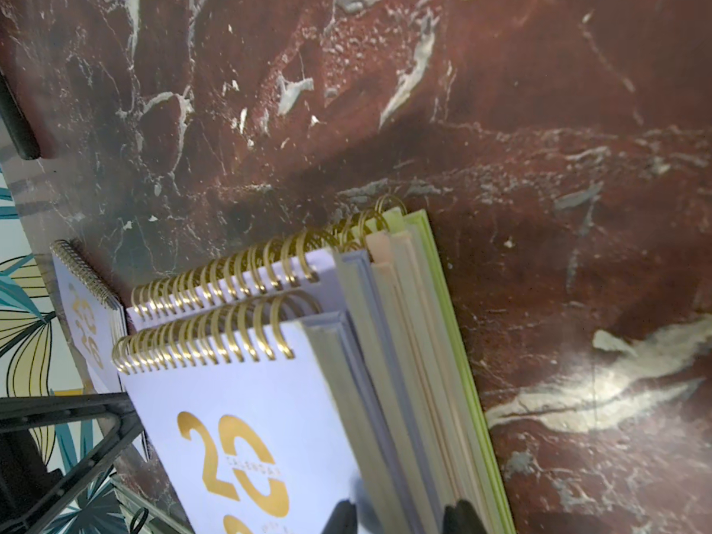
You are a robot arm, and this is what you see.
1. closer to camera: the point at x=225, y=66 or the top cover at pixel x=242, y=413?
the top cover at pixel x=242, y=413
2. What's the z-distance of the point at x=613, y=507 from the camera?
11.4 centimetres
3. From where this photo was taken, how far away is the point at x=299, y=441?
10.5 centimetres
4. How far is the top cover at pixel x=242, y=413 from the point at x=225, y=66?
15.6 centimetres
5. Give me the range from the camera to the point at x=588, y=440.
11.6 centimetres
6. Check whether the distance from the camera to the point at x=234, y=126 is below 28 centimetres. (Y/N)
Y
